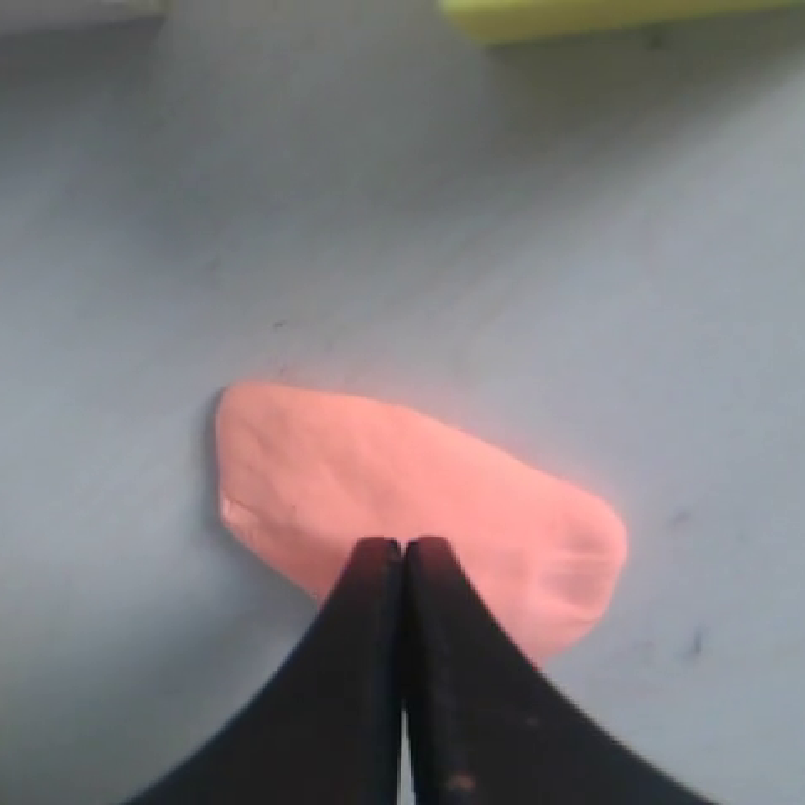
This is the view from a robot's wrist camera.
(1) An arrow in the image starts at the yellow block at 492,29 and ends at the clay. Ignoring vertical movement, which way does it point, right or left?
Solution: left
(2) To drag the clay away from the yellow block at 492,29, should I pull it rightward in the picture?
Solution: no
